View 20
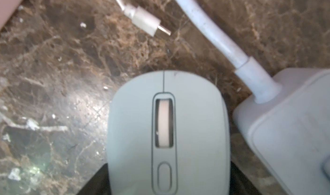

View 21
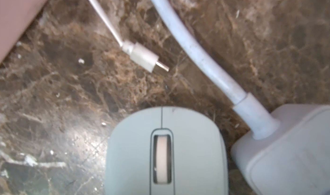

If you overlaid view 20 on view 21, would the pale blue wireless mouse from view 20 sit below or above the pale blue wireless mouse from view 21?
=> Above
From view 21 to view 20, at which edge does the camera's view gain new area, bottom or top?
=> Bottom
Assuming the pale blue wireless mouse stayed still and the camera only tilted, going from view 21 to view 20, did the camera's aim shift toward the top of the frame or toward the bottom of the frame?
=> Toward the bottom of the frame
